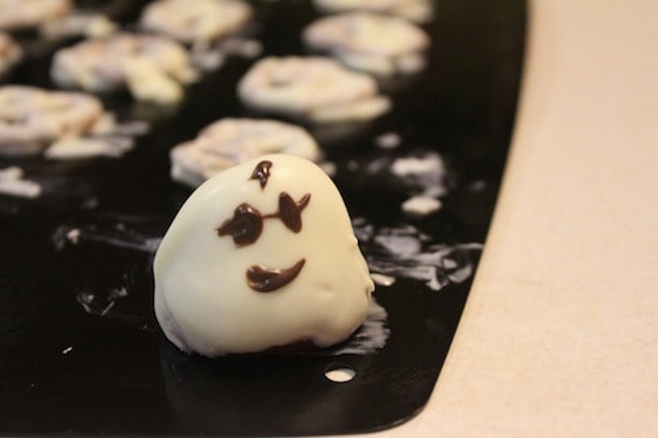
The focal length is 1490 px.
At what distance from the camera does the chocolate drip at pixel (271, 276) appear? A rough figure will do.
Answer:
Around 0.27 m.
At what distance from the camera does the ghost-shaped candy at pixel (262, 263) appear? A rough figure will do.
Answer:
Around 0.27 m.
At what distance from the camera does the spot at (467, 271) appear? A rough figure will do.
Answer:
Around 0.31 m.
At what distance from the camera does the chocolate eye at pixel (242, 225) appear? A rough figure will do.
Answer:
Around 0.27 m.
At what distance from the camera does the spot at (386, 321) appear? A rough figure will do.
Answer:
Around 0.29 m.
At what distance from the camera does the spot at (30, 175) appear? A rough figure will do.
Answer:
Around 0.36 m.
